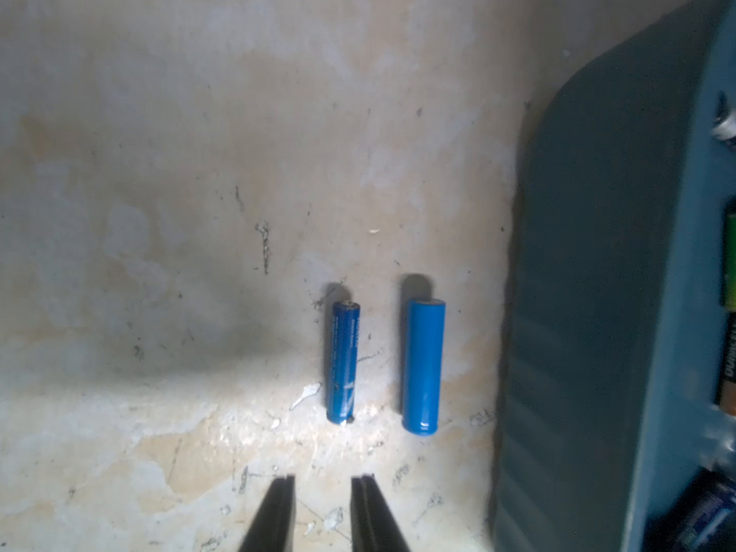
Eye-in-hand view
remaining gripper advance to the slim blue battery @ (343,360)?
4.0 centimeters.
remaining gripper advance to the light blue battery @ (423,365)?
4.2 centimeters.
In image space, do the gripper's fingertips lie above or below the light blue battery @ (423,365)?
Below.
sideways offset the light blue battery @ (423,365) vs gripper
3.3 centimeters to the right.
